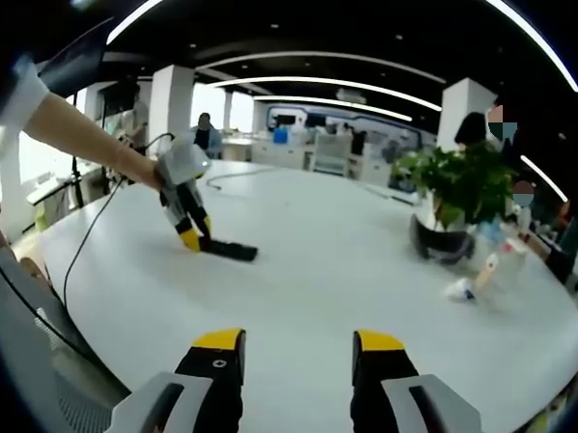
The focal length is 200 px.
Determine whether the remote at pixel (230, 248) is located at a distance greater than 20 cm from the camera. Yes.
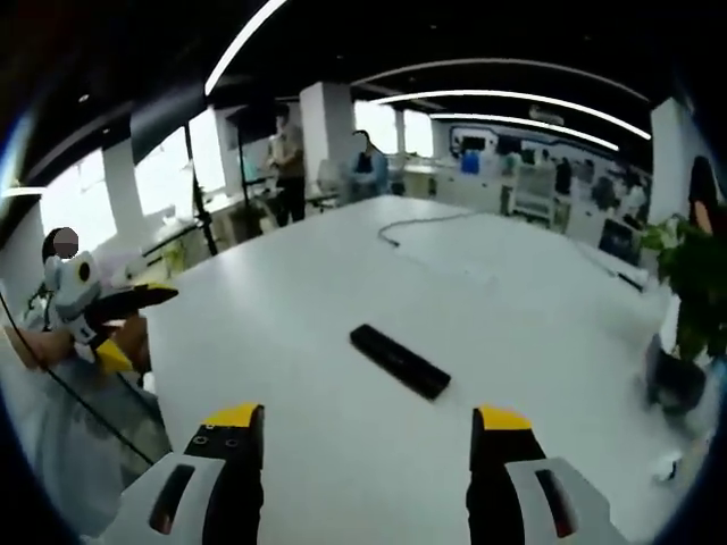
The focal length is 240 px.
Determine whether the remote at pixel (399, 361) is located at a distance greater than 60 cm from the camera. No.
